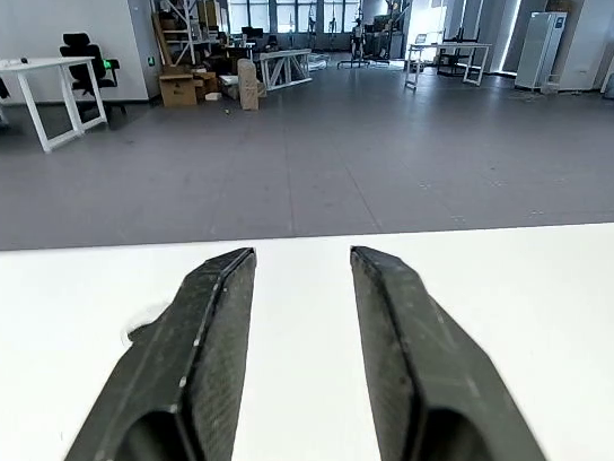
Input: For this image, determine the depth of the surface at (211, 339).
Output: ~6.1 cm
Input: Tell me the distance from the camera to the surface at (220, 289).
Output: ~7.0 cm
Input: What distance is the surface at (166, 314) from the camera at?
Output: ~6.7 cm
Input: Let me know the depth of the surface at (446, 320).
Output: ~6.2 cm
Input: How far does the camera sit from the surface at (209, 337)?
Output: ~6.1 cm
